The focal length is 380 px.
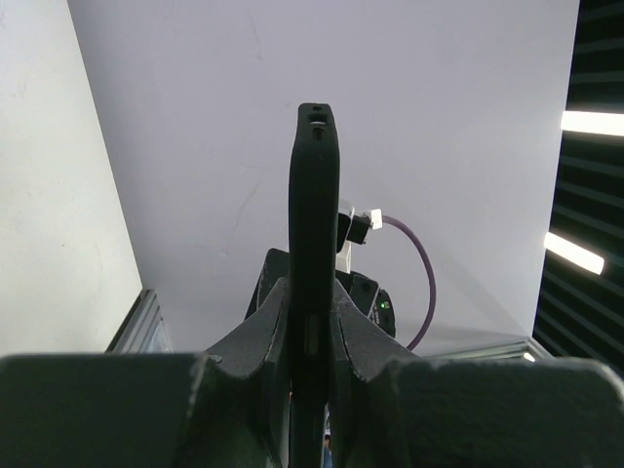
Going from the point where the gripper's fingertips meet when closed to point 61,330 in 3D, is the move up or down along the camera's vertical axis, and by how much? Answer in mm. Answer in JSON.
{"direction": "down", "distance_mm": 91}

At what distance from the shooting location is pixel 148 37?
664 millimetres

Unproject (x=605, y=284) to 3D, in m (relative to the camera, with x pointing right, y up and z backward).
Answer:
(1.793, -0.272, -2.335)

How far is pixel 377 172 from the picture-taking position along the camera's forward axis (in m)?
0.773

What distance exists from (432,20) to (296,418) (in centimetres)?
78.0

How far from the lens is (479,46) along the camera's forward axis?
28.36 inches

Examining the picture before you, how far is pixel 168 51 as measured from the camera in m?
0.676

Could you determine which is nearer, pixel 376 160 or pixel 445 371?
pixel 445 371

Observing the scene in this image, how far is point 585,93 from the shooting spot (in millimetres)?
2227

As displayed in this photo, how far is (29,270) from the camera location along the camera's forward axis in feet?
1.328

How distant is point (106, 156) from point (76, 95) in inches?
4.24

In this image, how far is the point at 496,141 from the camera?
0.779 metres

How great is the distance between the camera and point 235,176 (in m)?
0.762

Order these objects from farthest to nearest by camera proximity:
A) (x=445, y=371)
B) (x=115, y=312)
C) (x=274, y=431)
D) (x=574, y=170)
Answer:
(x=574, y=170) → (x=115, y=312) → (x=274, y=431) → (x=445, y=371)

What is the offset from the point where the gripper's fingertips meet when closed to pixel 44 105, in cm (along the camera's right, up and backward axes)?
(-32.6, 17.9, -30.8)

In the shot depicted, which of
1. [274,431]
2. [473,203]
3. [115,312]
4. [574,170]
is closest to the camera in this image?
[274,431]

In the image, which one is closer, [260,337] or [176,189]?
[260,337]

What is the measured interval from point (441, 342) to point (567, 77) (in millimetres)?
645

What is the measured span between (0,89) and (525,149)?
0.861m

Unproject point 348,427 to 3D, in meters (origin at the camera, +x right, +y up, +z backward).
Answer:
(0.005, -0.029, -0.058)

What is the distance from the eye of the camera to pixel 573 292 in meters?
2.510

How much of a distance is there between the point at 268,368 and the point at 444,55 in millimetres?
790

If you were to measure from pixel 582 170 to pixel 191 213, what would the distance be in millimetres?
2492

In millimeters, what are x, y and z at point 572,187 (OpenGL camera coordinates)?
(1653, 337, -2433)

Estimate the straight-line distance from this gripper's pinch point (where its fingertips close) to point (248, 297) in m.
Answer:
0.724

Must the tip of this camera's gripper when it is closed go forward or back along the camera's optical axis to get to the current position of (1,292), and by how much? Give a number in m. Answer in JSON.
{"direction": "forward", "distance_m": 0.212}

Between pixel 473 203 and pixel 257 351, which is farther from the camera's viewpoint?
pixel 473 203
